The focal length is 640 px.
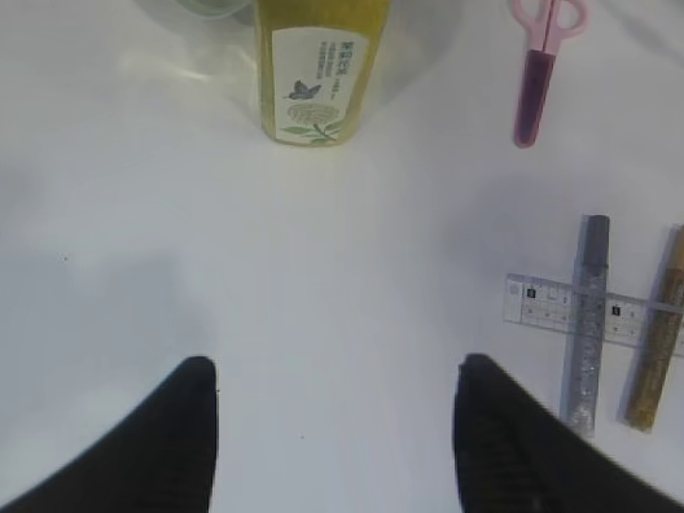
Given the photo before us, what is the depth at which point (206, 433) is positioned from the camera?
10.9 cm

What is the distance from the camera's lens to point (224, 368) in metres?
0.355

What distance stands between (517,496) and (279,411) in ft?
0.903

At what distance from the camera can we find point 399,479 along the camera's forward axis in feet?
1.155

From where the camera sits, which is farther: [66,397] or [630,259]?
[630,259]

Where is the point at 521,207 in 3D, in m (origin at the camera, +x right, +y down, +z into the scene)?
(0.112, -0.030, 0.400)

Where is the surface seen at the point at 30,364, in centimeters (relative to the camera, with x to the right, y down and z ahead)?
(-16.8, 5.8, 34.5)

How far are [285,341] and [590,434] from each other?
17.8 centimetres

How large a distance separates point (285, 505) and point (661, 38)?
390 millimetres

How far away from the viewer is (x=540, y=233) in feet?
1.303

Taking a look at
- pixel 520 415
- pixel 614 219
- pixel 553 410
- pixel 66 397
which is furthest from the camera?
pixel 614 219

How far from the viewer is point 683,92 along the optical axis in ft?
1.423

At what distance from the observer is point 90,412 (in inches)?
13.47

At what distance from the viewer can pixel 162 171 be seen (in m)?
0.380

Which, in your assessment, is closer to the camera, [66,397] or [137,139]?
[66,397]

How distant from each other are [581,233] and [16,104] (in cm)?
35.4

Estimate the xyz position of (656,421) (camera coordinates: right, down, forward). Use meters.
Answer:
(0.179, 0.094, 0.376)

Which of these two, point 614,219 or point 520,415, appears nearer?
point 520,415

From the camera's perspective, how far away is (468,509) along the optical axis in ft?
0.370

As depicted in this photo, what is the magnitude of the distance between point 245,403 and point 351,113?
17.3 cm

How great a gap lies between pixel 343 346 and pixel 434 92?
0.576 feet

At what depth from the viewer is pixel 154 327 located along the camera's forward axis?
35.7 cm

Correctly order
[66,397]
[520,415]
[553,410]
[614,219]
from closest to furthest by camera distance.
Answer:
1. [520,415]
2. [66,397]
3. [553,410]
4. [614,219]
